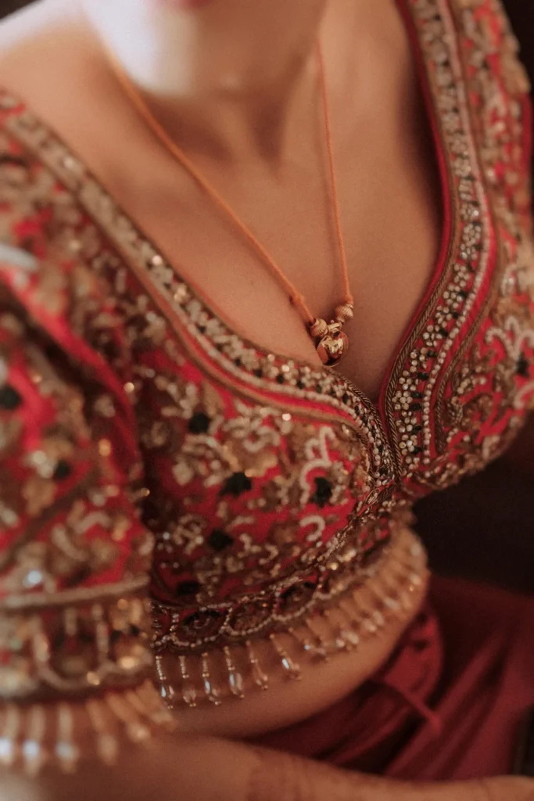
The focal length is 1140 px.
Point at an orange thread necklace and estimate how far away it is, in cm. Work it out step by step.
Location: (315, 325)
Edges: (109, 54), (346, 349)
Span in pixels = sqrt((346 - 109)^2 + (349 - 54)^2) = 378 px
Physical span: about 20.0 cm
Depth = focal length * physical span / span in pixels = 1140 * 20.0 / 378 = 60.3 cm
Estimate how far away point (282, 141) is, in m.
0.624
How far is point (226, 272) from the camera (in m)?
0.576
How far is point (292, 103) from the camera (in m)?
0.622
